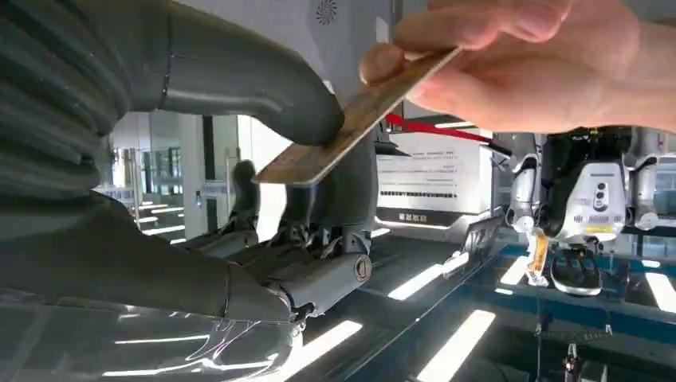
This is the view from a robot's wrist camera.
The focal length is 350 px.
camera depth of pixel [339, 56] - 127 cm
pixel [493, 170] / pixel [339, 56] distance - 675 cm
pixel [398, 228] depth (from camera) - 817 cm
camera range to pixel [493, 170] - 719 cm
